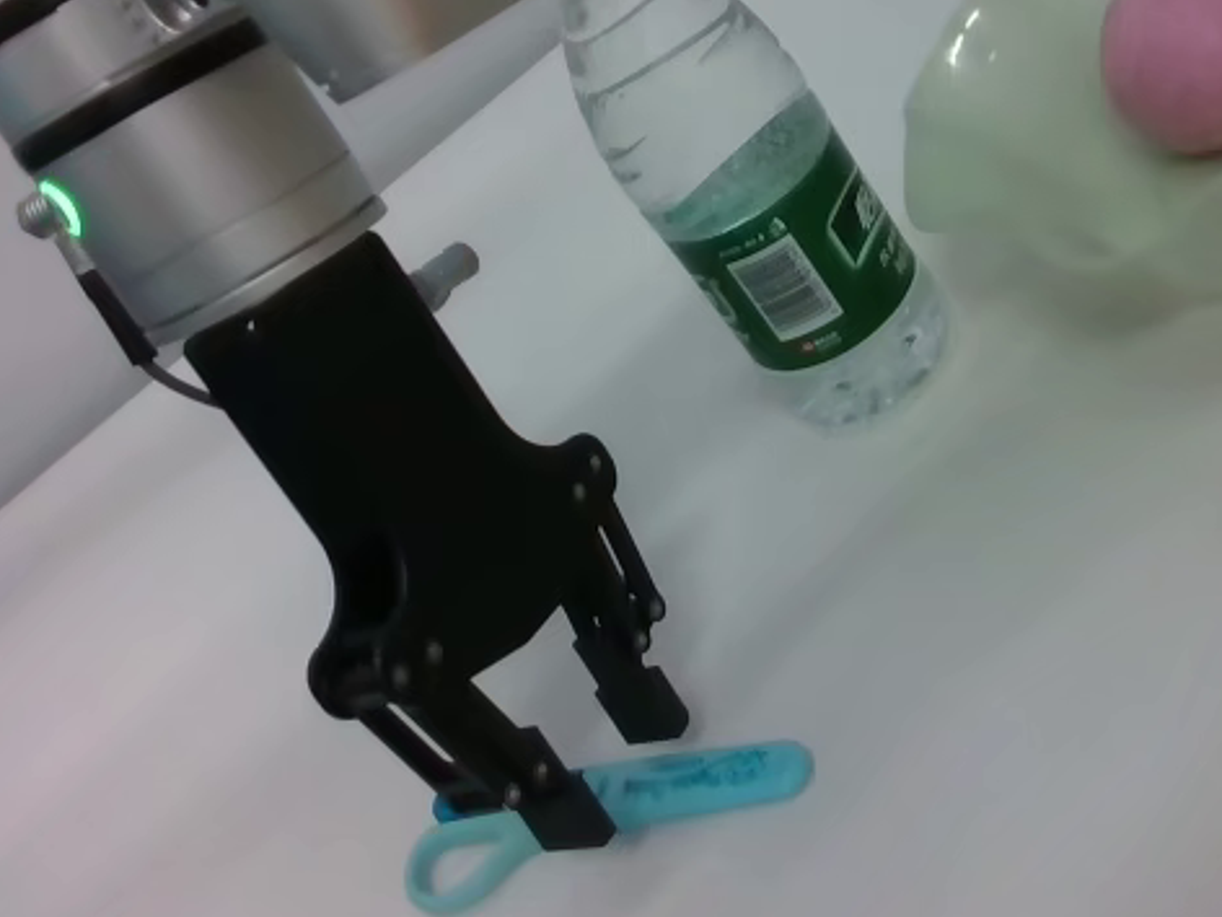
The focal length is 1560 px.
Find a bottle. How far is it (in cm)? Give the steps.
Pixel: (715, 135)
Endpoints: (664, 239), (827, 119)
Size in pixels = √((827 - 664)² + (239 - 119)²) = 202 px
Physical size ≈ 5.7 cm
Depth = focal length · physical size / size in pixels = 1560 · 5.7 / 202 = 44.0 cm
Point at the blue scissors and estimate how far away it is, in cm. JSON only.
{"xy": [669, 786], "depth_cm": 39.5}
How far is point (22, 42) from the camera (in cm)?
28.7
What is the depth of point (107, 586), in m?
0.660
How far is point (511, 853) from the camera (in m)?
0.414
